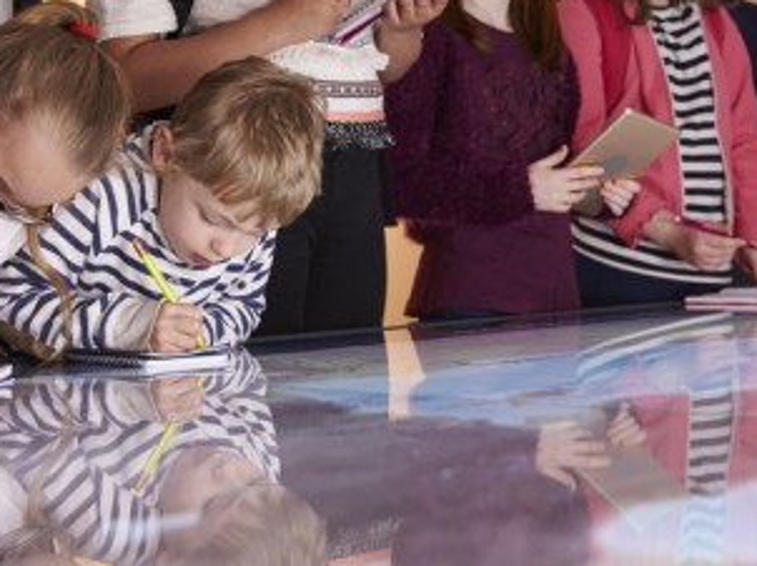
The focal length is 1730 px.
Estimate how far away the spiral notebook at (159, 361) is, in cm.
147.3
